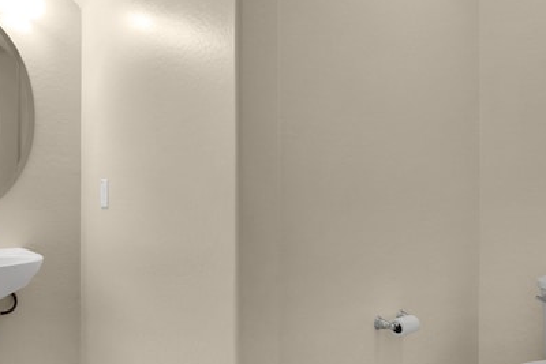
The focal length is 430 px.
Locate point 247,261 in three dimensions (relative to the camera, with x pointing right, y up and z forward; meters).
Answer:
(-0.08, -0.23, 1.27)

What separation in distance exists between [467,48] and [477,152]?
52cm

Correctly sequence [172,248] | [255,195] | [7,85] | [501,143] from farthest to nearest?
[501,143], [7,85], [172,248], [255,195]

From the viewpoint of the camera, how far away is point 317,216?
154cm

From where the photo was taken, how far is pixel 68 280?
2.12m

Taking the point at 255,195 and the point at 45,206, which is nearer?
the point at 255,195

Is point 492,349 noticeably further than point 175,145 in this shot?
Yes

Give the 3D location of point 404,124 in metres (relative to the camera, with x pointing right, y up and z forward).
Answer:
(0.54, 0.24, 1.91)

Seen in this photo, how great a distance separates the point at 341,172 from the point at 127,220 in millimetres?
903

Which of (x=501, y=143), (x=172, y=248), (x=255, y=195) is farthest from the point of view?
(x=501, y=143)

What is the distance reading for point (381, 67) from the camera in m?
1.81

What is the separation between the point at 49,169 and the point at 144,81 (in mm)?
793

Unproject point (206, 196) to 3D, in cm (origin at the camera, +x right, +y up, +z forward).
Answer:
(-22, -5, 137)

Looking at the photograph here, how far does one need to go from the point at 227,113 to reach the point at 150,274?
747mm

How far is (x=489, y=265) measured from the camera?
234 cm

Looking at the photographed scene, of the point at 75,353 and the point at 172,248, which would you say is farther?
the point at 75,353

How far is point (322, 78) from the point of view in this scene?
1.57m

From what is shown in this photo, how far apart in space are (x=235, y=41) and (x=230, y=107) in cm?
19

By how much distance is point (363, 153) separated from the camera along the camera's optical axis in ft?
5.64

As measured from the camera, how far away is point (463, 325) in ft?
7.34

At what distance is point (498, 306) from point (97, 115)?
2.21 metres

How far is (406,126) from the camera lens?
1922 millimetres

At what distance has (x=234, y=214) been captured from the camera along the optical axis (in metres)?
1.26
